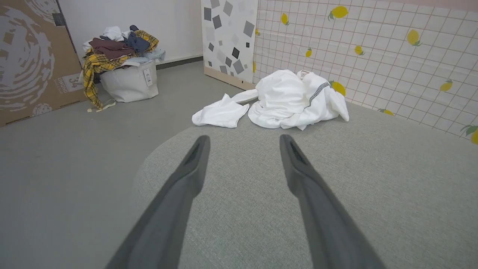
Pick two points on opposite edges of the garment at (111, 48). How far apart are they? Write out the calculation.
True size: about 10.8 cm
Opposite edges: (110, 59), (113, 41)
Size in pixels = sqrt((113 - 110)^2 + (59 - 41)^2) = 18 px
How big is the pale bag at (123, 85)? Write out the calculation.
True size: about 35.2 cm
Opposite edges: (105, 89), (156, 78)
Size in pixels = sqrt((156 - 105)^2 + (89 - 78)^2) = 52 px
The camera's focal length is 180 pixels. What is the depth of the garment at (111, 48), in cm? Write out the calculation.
Depth = focal length * true size / size in pixels = 180 * 10.8 / 18 = 108.0 cm
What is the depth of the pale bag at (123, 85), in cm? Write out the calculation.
Depth = focal length * true size / size in pixels = 180 * 35.2 / 52 = 121.8 cm
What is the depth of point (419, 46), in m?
0.706
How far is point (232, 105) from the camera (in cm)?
45.1
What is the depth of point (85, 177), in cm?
78.7
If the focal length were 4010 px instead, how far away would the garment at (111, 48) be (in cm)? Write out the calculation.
Depth = focal length * true size / size in pixels = 4010 * 10.8 / 18 = 2406.0 cm
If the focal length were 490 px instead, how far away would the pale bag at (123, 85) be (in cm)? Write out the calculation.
Depth = focal length * true size / size in pixels = 490 * 35.2 / 52 = 331.7 cm
